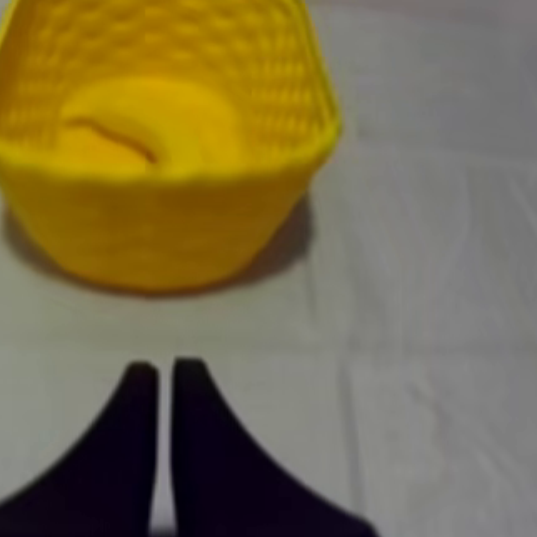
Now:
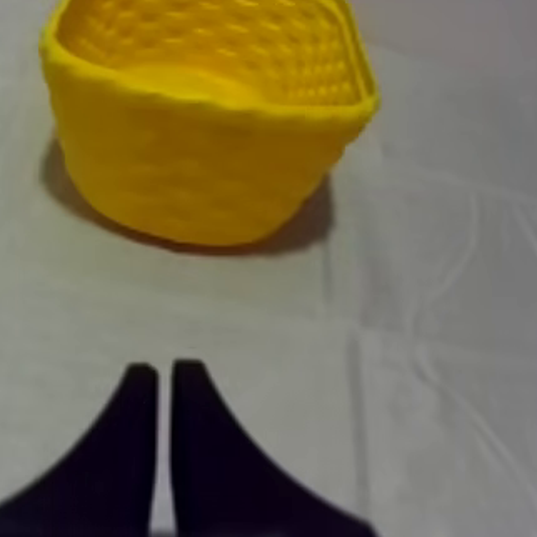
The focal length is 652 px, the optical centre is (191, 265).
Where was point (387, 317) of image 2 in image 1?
[376, 334]
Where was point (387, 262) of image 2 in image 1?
[372, 270]
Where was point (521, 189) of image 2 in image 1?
[510, 153]
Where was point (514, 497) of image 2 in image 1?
[518, 510]
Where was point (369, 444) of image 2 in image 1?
[364, 480]
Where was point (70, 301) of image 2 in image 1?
[49, 372]
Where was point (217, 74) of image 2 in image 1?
[175, 78]
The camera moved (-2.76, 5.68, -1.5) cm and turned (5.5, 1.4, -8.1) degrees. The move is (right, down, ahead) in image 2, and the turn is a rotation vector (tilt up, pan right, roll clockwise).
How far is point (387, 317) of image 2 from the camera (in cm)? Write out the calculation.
Match in image 1: (376, 334)
Lens distortion: too large to triangulate
Depth ~ 36.8 cm
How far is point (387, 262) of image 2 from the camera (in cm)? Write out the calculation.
Match in image 1: (372, 270)
Lens distortion: too large to triangulate
Depth ~ 40.1 cm
